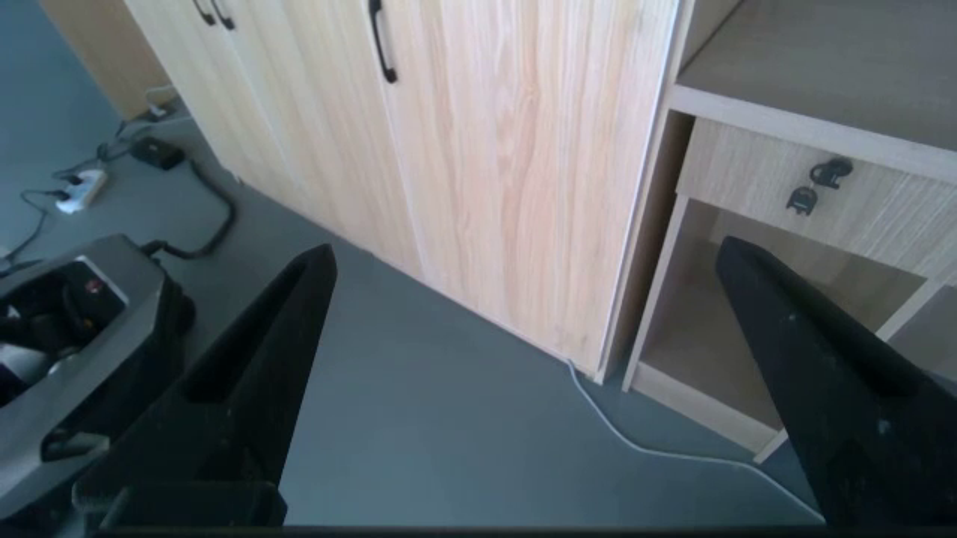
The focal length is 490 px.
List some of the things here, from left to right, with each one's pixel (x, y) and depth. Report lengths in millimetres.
1. white power strip: [81, 195], 1355 mm
2. black power adapter: [153, 151], 1419 mm
3. light wooden cabinet: [489, 153], 723 mm
4. light wooden cabinet: [820, 136], 469 mm

